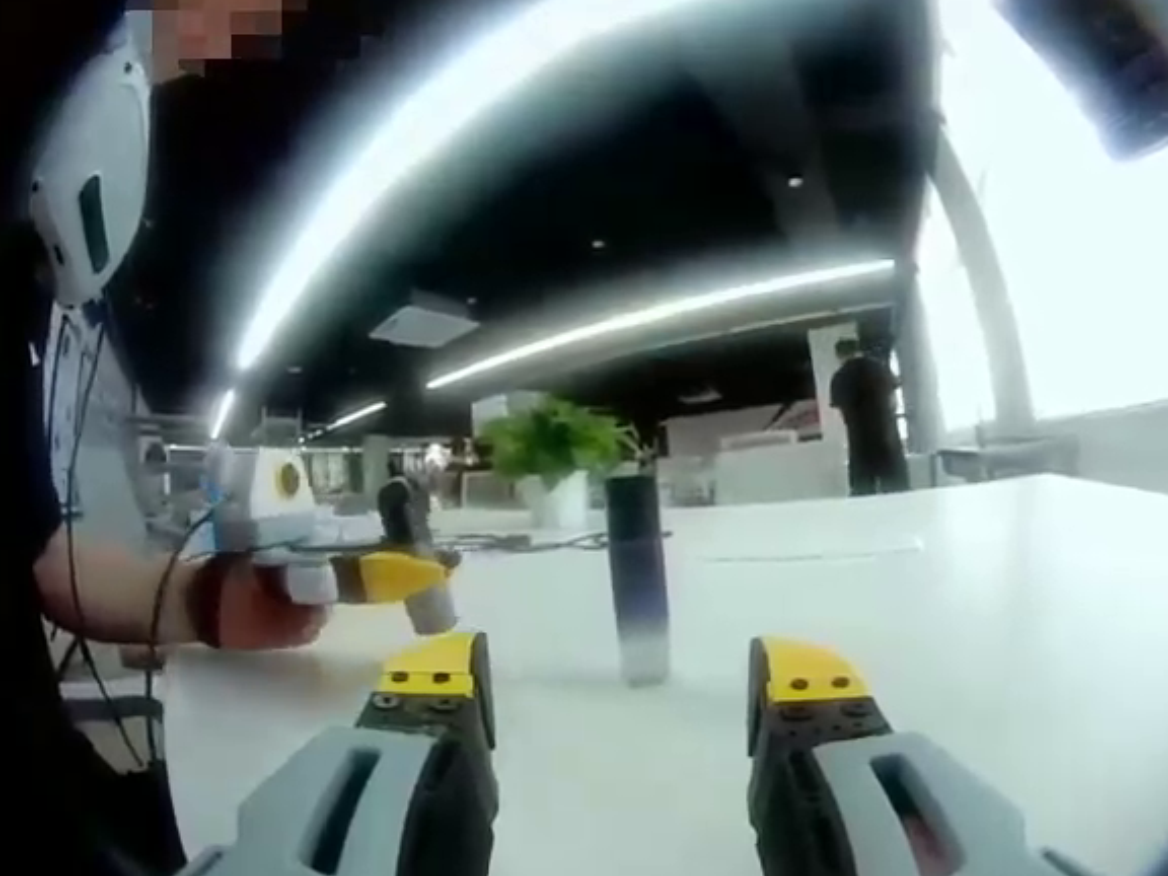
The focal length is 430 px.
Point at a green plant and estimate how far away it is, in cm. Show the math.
Pixel: (550, 441)
Endpoints: (547, 398), (570, 473)
Size in pixels = sqrt((570 - 547)^2 + (473 - 398)^2) = 78 px
Actual size ≈ 18.2 cm
Distance = focal length * actual size / size in pixels = 430 * 18.2 / 78 = 100.3 cm
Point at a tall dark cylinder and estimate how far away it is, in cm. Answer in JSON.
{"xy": [637, 558], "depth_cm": 22.2}
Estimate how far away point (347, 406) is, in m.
4.50
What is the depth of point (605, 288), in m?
3.68
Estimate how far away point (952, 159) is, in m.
1.46
